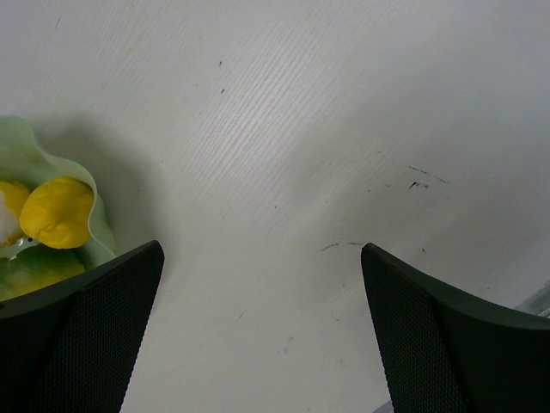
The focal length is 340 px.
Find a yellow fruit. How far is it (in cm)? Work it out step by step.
Pixel: (58, 206)
Opposite edges: (53, 247), (59, 177)
Apparent size = √((59 - 53)² + (247 - 177)²) = 70 px
Real size ≈ 6.3 cm
Distance = focal length × real size / apparent size = 340 × 6.3 / 70 = 30.6 cm
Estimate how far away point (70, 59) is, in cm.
30.9
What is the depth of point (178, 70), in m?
0.287
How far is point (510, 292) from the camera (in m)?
0.263
